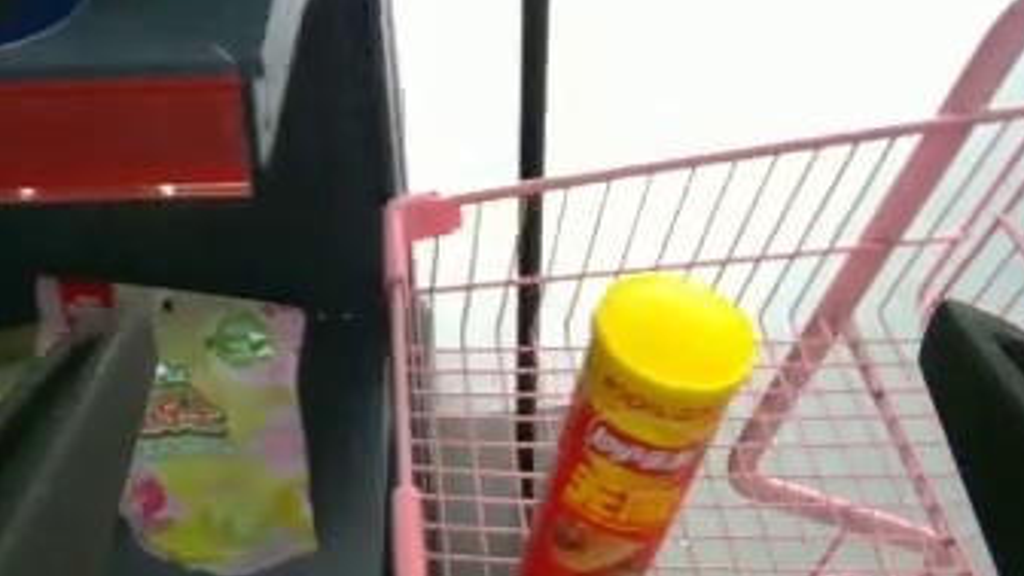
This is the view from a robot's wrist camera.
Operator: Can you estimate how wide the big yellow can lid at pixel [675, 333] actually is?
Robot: 2.6 inches
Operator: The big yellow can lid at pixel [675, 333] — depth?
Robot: 16.5 inches
